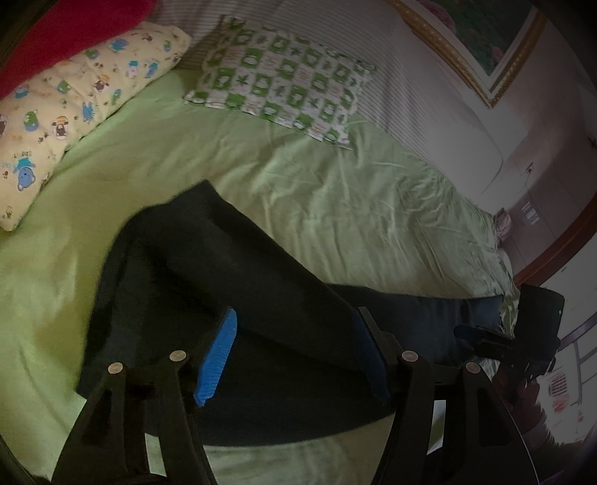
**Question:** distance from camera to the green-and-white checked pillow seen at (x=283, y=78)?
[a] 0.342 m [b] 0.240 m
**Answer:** [a]

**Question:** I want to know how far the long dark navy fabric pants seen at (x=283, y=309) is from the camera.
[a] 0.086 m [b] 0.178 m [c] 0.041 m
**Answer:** [b]

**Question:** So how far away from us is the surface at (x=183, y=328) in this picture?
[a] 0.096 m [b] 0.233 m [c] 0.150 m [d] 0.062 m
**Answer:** [c]

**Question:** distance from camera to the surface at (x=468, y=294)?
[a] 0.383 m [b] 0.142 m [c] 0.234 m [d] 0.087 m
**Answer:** [a]

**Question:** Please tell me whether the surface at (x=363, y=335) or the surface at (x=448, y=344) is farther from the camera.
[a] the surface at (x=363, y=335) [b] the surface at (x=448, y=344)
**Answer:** [b]

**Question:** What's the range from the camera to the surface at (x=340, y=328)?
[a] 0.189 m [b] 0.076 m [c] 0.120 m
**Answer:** [a]

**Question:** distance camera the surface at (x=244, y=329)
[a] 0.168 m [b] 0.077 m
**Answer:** [a]

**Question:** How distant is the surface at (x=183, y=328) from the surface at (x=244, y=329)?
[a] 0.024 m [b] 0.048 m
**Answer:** [b]

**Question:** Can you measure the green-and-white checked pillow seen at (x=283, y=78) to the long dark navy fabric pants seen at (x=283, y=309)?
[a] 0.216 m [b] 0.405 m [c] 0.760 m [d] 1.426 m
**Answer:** [b]

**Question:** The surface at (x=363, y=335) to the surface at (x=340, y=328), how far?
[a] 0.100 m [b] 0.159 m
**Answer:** [a]

